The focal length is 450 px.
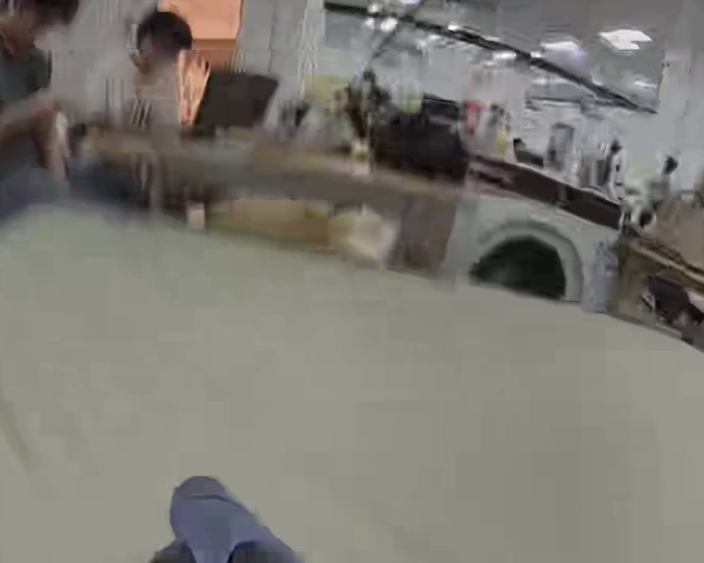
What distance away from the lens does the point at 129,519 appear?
0.288 metres

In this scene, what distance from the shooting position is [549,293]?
1.472 metres

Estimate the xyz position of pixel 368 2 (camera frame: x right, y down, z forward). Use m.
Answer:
(0.629, -4.848, 7.080)

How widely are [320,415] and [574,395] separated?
0.467 meters

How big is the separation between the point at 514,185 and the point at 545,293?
385mm

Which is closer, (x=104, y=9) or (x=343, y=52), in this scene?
(x=104, y=9)

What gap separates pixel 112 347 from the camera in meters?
0.492

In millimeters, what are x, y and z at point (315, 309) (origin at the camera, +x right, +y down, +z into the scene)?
(-61, 46, 751)

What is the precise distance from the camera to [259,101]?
1.322 metres

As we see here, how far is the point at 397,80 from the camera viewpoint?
24.695 ft

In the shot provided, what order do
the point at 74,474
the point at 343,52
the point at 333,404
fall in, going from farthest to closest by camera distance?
the point at 343,52, the point at 333,404, the point at 74,474

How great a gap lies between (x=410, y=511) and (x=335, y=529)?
82 mm

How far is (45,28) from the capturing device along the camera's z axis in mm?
981

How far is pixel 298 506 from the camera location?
35.8 centimetres

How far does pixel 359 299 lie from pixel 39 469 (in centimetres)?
62.7

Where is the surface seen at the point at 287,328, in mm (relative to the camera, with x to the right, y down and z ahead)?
(-95, 70, 658)

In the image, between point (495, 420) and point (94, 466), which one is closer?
point (94, 466)

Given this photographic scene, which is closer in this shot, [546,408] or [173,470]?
[173,470]

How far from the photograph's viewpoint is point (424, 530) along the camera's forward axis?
1.219ft

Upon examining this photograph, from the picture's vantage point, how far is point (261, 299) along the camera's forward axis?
2.417 ft

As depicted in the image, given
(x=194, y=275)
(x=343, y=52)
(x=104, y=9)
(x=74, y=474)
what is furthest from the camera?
(x=343, y=52)

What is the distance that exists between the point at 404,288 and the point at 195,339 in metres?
0.505

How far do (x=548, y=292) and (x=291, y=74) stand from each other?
17.058 feet
